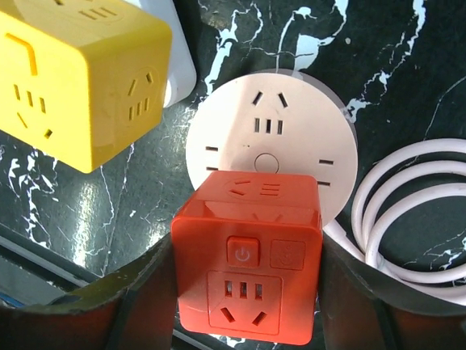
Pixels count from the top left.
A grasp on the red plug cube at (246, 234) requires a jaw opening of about 55 mm.
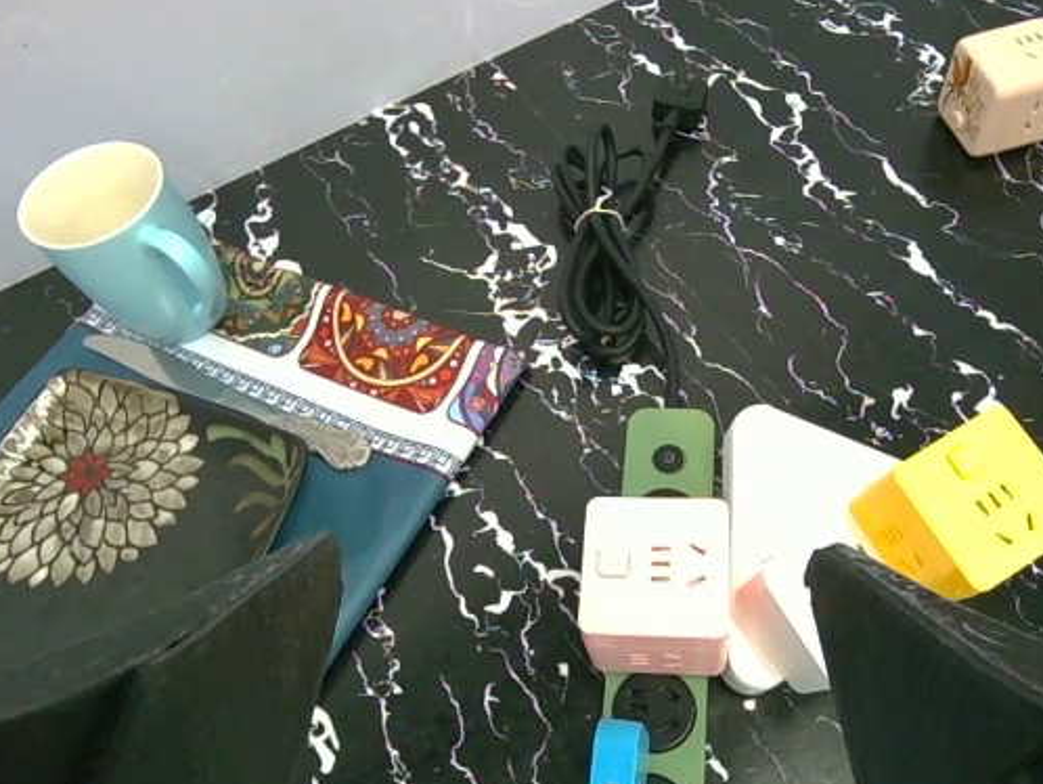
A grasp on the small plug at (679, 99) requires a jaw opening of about 37 mm.
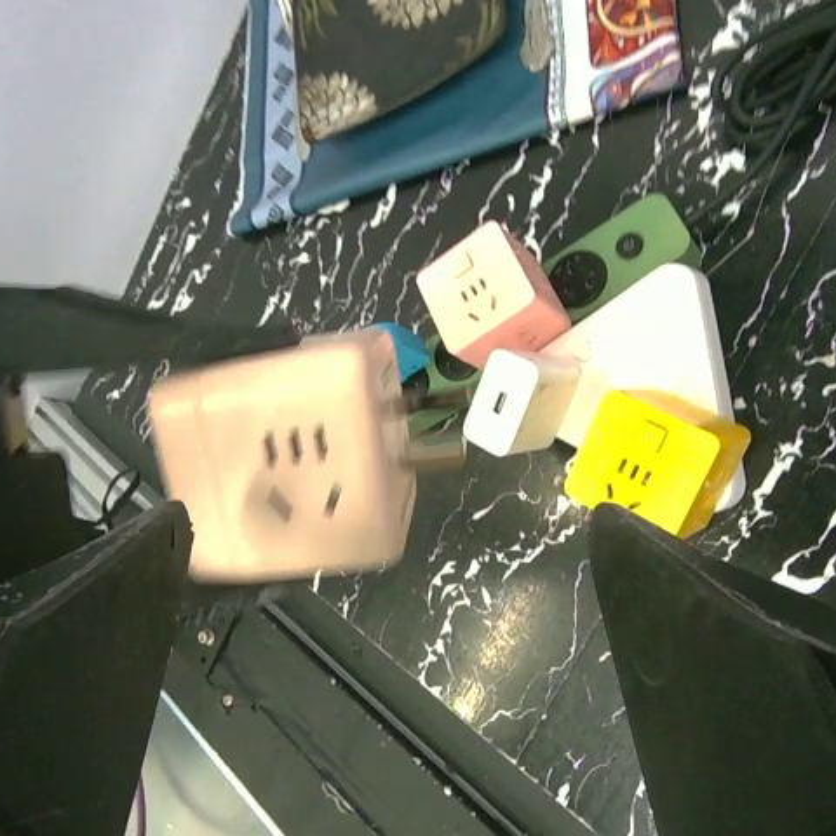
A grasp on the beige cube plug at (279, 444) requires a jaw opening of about 63 mm.
